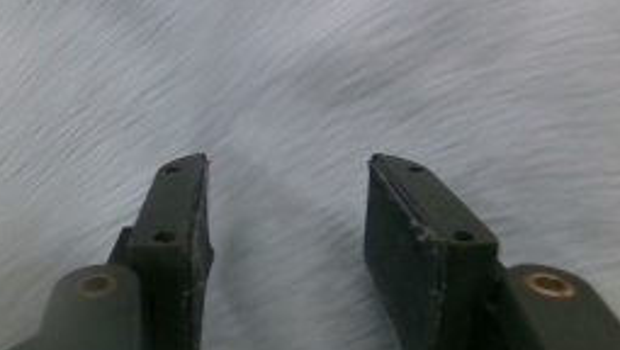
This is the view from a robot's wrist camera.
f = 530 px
(1) Can you tell if the spot at (397, 326) is more than 120mm away from the camera?
a: No b: Yes
Solution: a
(2) Is the gap between the camera and the towel at (336, 20) smaller than 300mm?
a: No b: Yes
Solution: b
(3) What's the range from the camera to the spot at (416, 227)?
a: 38mm b: 82mm
Solution: b
(4) Is the spot at (599, 151) nearer to the camera than the spot at (536, 10), or the other way round?
a: the spot at (599, 151) b: the spot at (536, 10)
Solution: a
(5) please estimate depth for the spot at (327, 300)
a: 138mm b: 56mm c: 88mm
Solution: a
